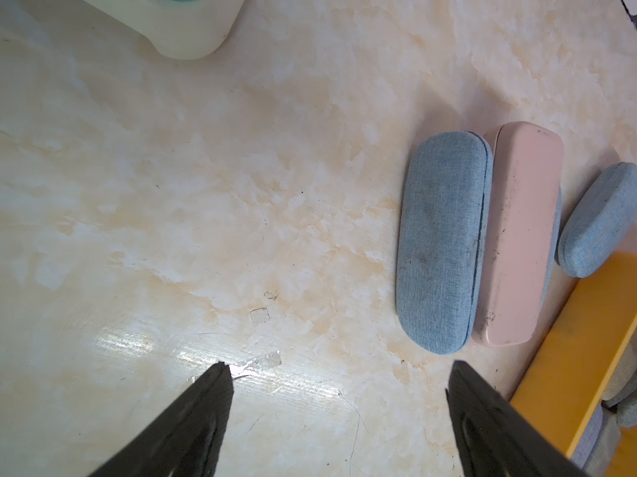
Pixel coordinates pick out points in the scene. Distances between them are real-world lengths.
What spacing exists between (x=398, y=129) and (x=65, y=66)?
207 millimetres

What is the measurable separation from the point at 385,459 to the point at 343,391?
89 millimetres

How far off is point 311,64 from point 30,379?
0.24 metres

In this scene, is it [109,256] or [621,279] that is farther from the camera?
[621,279]

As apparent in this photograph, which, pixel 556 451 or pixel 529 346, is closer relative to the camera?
pixel 556 451

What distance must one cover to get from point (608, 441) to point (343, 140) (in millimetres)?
498

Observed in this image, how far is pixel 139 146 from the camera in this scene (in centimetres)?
15.7

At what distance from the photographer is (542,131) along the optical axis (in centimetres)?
18.5

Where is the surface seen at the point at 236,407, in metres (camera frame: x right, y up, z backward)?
(-0.057, -0.112, -0.197)

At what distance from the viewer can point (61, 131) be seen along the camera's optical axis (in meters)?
0.15

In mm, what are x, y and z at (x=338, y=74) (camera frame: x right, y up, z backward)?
(15, 111, -189)

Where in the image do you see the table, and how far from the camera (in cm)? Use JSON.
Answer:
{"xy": [158, 207], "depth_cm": 16.5}

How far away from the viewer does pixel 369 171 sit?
0.21 meters

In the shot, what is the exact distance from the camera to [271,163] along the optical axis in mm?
182

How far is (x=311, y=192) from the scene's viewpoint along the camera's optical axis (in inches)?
7.64

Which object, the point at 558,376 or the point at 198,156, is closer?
the point at 198,156

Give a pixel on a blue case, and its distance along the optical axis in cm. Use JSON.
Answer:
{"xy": [442, 247], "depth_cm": 18.5}

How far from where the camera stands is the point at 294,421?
21.4cm

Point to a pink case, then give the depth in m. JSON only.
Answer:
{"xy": [521, 231], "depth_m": 0.188}

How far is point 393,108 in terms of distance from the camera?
207mm
